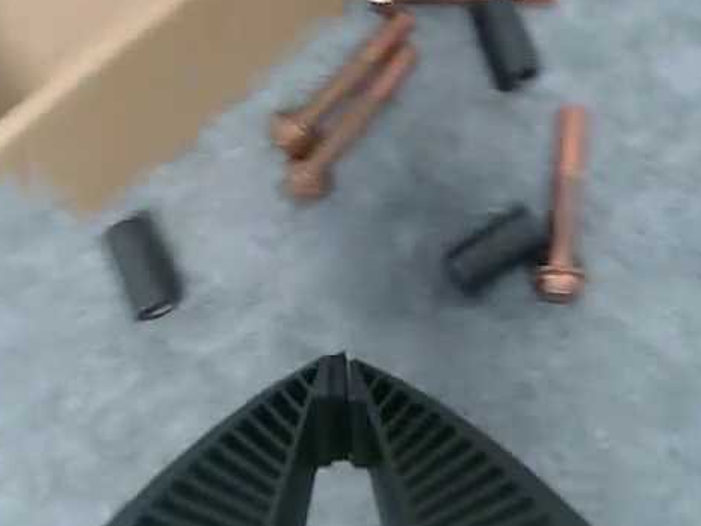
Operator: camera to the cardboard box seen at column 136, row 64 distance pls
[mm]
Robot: 222 mm
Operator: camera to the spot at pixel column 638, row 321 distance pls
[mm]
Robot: 236 mm
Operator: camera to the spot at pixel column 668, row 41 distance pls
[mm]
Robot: 261 mm
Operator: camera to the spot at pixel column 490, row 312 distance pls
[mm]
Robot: 243 mm
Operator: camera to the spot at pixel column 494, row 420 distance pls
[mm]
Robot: 236 mm
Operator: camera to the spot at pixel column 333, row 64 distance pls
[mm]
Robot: 276 mm
